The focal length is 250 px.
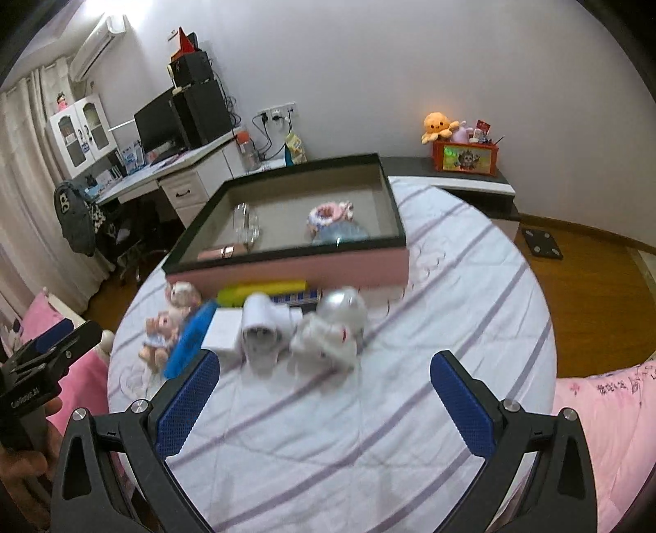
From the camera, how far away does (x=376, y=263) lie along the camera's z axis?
0.230 metres

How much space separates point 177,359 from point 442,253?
0.306 metres

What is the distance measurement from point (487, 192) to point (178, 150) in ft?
5.667

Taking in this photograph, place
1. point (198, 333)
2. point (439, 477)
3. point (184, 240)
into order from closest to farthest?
1. point (439, 477)
2. point (198, 333)
3. point (184, 240)

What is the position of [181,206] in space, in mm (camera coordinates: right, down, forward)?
(-786, -414, 1205)

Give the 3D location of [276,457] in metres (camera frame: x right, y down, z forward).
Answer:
(-0.035, 0.131, 0.153)

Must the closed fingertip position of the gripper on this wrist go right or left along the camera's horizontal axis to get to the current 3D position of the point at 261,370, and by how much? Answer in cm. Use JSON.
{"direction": "left", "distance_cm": 5.6}

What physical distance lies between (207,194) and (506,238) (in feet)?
4.119

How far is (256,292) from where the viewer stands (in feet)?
0.836

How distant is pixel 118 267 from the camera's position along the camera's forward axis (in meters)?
1.953

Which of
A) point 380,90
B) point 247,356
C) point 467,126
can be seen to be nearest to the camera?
point 247,356

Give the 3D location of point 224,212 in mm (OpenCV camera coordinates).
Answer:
(-173, -122, 411)

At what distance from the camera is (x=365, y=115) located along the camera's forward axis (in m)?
1.128

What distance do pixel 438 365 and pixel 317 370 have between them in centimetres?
12.3

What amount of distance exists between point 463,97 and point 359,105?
566 mm

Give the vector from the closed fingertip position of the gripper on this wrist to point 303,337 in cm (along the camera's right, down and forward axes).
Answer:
(-1.5, 0.4, 5.0)

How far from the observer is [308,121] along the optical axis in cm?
123.1

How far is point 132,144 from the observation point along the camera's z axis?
149.8cm

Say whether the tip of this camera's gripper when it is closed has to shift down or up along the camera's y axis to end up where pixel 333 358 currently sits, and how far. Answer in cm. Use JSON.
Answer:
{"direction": "down", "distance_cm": 2.1}

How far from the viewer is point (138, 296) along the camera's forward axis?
12.94 inches

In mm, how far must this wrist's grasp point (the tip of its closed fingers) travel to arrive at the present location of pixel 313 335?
48

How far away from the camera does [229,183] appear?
415mm

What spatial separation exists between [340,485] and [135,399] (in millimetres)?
227

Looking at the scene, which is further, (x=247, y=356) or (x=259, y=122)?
(x=259, y=122)

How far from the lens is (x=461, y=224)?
0.289 m

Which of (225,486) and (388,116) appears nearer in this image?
(225,486)

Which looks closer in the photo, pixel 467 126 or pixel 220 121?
pixel 467 126
